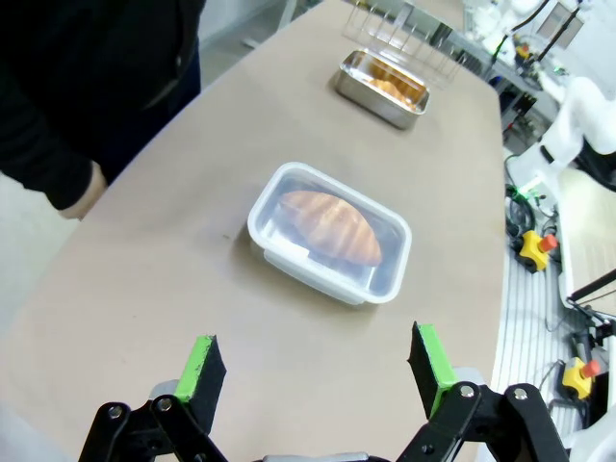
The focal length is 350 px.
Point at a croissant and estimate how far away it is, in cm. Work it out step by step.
Location: (332, 226)
Endpoints: (279, 202), (379, 248)
Size in the image = √((379 - 279)² + (248 - 202)²) = 110 px
Real size ≈ 13.9 cm
Distance from the camera = focal length × real size / size in the image = 350 × 13.9 / 110 = 44.2 cm
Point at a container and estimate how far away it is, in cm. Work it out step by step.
Location: (313, 235)
Endpoints: (258, 198), (402, 275)
Size in the image = √((402 - 258)² + (275 - 198)²) = 163 px
Real size ≈ 19.3 cm
Distance from the camera = focal length × real size / size in the image = 350 × 19.3 / 163 = 41.4 cm
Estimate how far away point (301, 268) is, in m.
0.38
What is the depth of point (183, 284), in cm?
37.7
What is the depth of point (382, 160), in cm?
57.9
